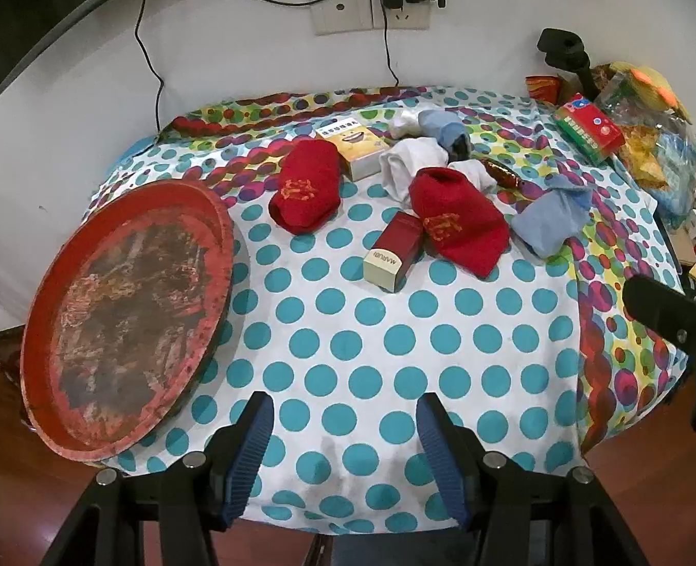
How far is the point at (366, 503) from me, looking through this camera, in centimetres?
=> 17.4 cm
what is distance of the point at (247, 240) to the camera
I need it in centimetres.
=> 30.2 cm
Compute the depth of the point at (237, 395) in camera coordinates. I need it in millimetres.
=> 221 mm
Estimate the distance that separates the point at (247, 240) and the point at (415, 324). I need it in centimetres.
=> 18.0 cm
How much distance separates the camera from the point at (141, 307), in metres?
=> 0.275 m
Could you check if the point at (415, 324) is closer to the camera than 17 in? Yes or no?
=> yes
